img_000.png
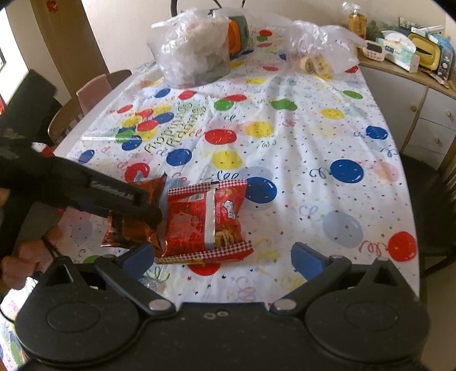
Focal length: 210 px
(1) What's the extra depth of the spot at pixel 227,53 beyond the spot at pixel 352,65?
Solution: Depth difference is 0.106 meters.
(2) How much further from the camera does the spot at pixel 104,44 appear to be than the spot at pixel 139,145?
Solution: Close to 0.467 meters.
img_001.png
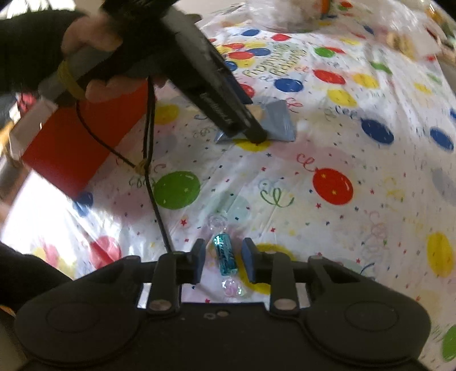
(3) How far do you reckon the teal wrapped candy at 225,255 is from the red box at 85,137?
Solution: approx 0.212 meters
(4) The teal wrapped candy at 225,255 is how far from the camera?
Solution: Somewhere near 0.147 meters.
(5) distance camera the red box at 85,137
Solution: The camera is 0.211 meters from the red box at 85,137.
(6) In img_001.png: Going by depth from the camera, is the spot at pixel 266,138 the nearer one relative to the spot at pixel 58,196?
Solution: Yes.
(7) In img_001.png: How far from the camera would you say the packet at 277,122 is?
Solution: Somewhere near 0.207 meters.
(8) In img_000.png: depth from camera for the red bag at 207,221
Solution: The depth is 0.199 meters.
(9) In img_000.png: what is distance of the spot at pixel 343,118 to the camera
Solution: Roughly 0.301 meters.
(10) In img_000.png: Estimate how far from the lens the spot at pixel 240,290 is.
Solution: Depth: 0.182 meters.
